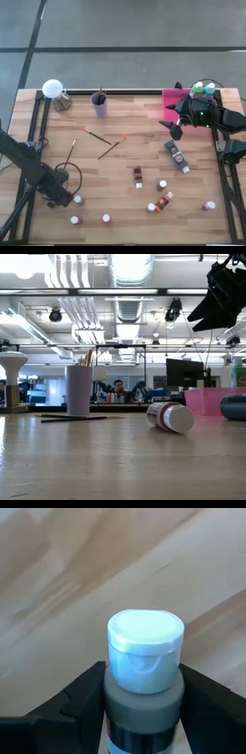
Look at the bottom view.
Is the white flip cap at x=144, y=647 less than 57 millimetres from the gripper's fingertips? yes
